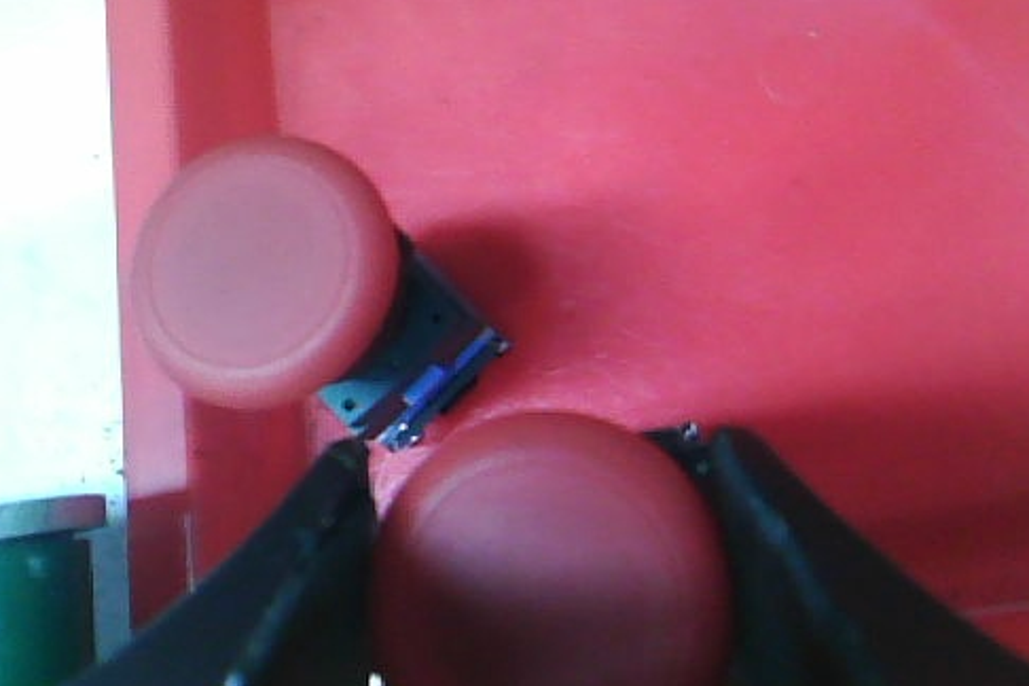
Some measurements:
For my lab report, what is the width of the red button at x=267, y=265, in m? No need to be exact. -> The true width of the red button at x=267, y=265 is 0.04 m.
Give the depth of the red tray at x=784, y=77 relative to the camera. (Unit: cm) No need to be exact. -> The red tray at x=784, y=77 appears at a camera distance of 22 cm.
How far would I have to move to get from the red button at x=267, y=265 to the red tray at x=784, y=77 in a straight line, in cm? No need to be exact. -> The distance of the red button at x=267, y=265 from the red tray at x=784, y=77 is about 12 cm.
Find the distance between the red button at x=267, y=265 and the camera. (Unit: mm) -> The distance between the lens and the red button at x=267, y=265 is 140 mm.
